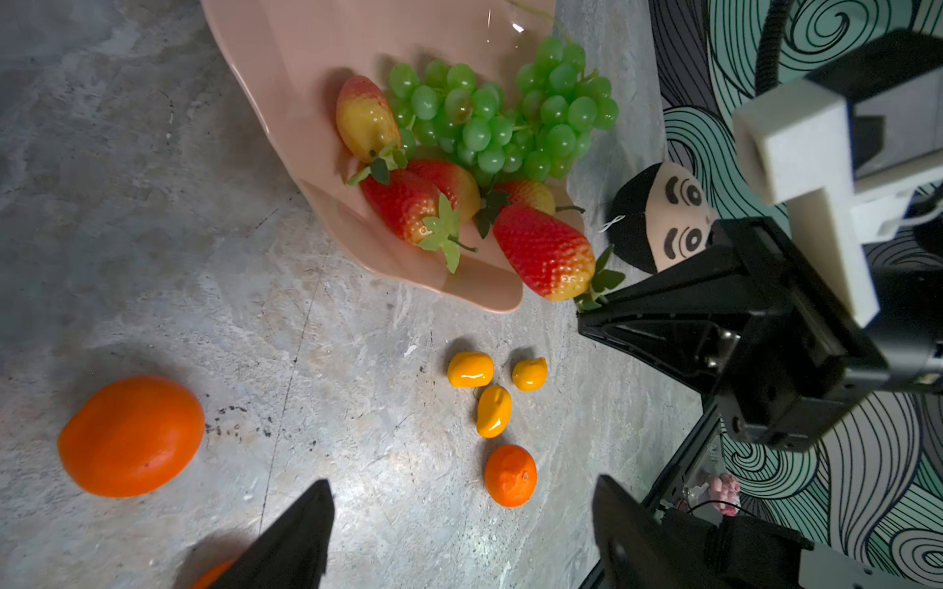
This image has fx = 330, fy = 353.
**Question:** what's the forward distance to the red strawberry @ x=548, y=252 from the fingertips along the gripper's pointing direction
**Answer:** 4.1 in

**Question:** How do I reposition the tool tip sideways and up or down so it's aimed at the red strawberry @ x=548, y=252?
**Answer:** right 1.7 in, up 1.2 in

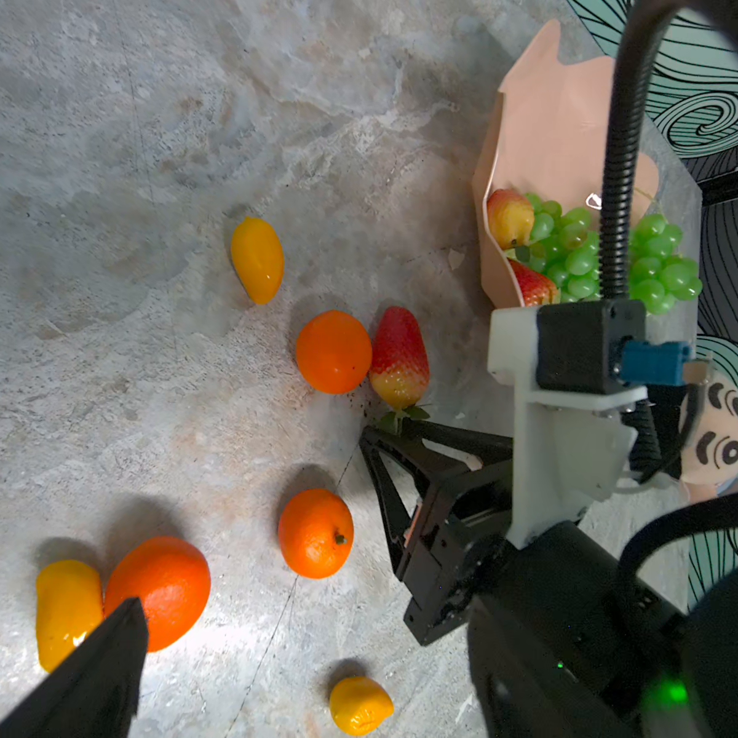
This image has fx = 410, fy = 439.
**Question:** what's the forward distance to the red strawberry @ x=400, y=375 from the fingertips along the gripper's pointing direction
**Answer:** 6.0 in

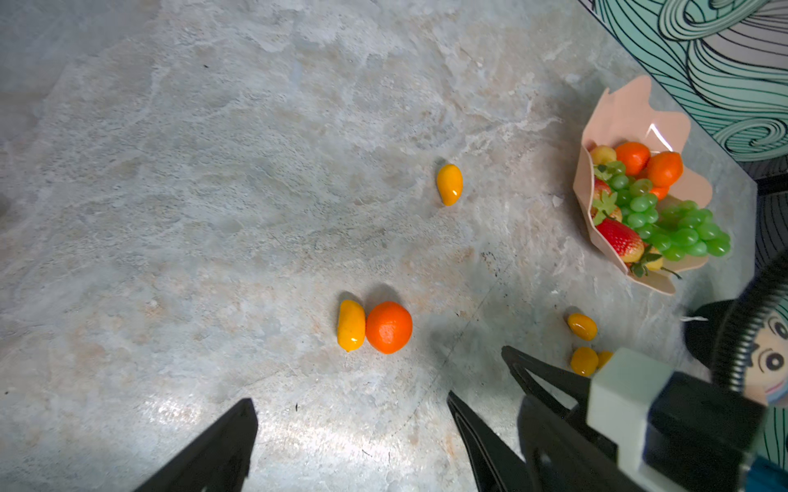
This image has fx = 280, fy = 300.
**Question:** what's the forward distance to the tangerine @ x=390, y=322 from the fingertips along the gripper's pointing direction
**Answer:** 4.8 in

